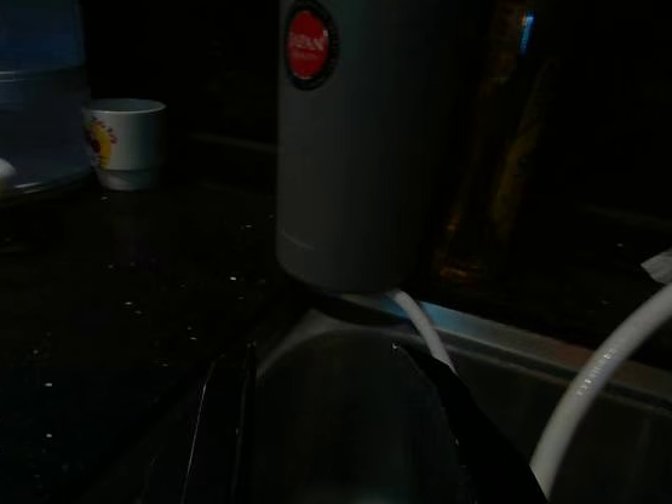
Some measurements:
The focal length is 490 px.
How broad is the small cup at (x=124, y=127) (centimetres)? Return JSON. -> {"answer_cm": 7.2}
Out of the white tube at (x=654, y=311) and the small cup at (x=124, y=127), which is closer in? Return JSON. -> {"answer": "white tube"}
